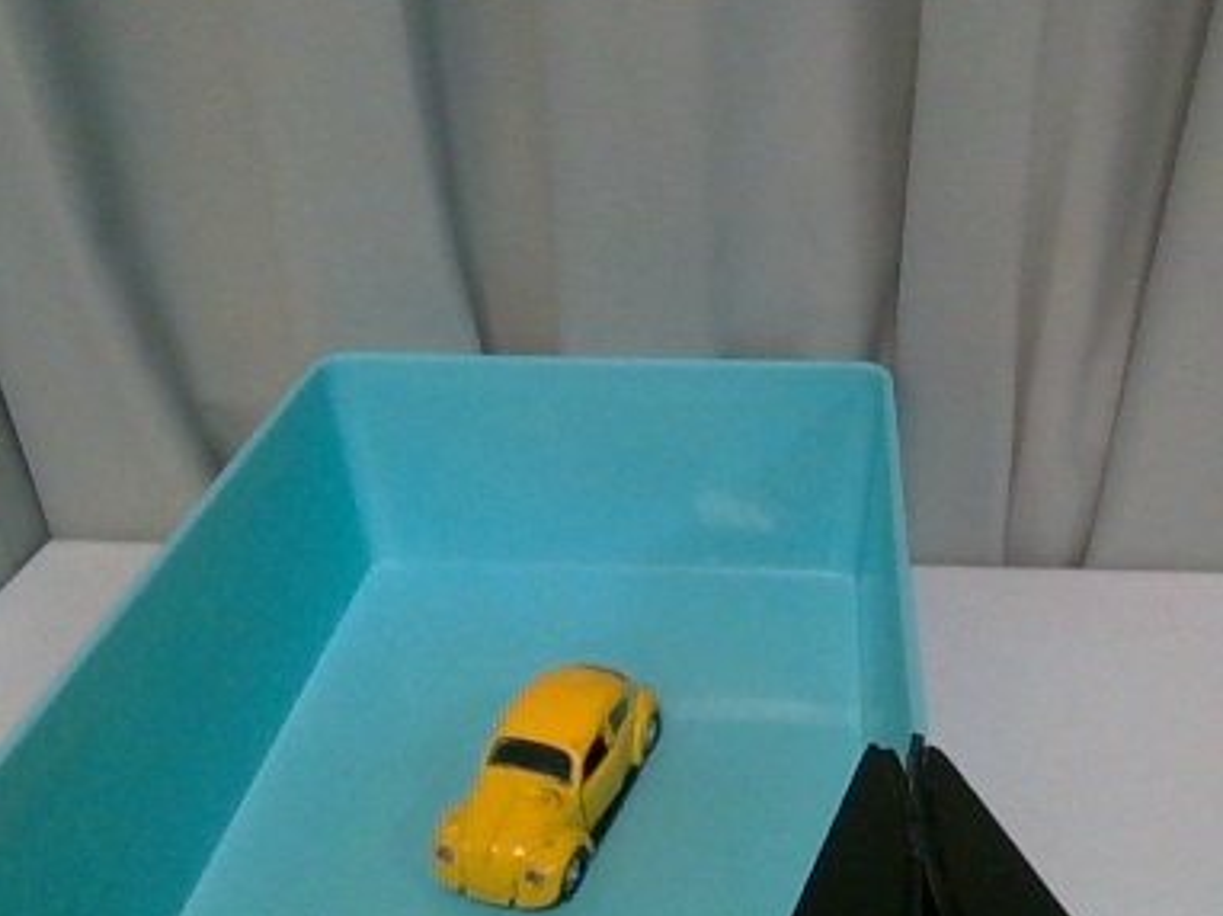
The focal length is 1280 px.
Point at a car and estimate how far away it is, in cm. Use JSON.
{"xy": [561, 757], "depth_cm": 41.4}
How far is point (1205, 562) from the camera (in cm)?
58.0
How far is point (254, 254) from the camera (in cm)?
52.8
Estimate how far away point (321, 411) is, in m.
0.53
